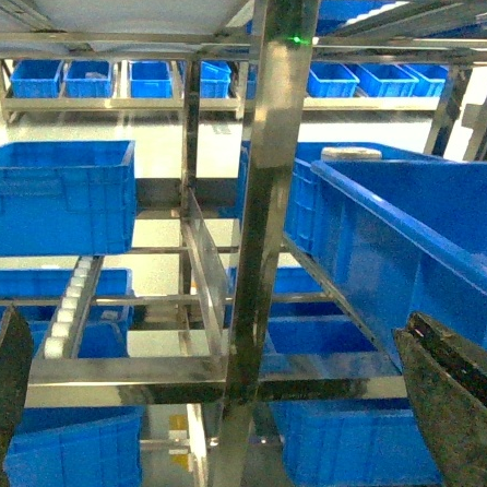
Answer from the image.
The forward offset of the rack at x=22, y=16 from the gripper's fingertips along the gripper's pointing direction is 0.39 metres.
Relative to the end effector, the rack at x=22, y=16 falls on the left.
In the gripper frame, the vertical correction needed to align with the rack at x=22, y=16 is 0.04 metres up.
